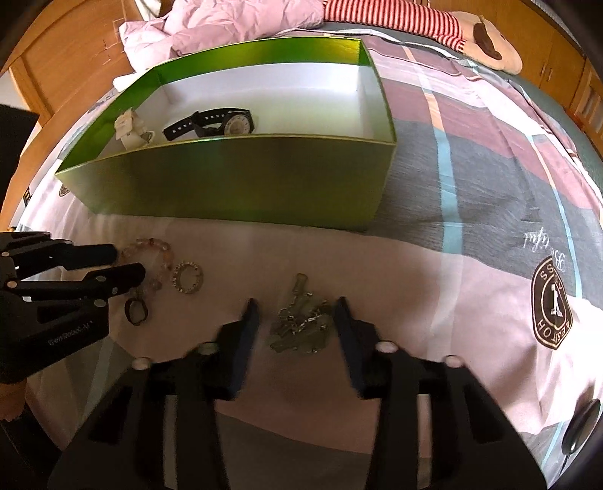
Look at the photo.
point (242,132) rearward offset from the green box located at (241,181):
6.9 centimetres.
the bedspread located at (490,196) z-depth:
14.9 centimetres.
point (409,368) depth value:
6.4 centimetres.
far object point (161,207) vs point (136,77):
Point (136,77).
estimated depth of point (334,187):
11.1 centimetres.
point (342,132) or point (326,238) in front:
Point (326,238).
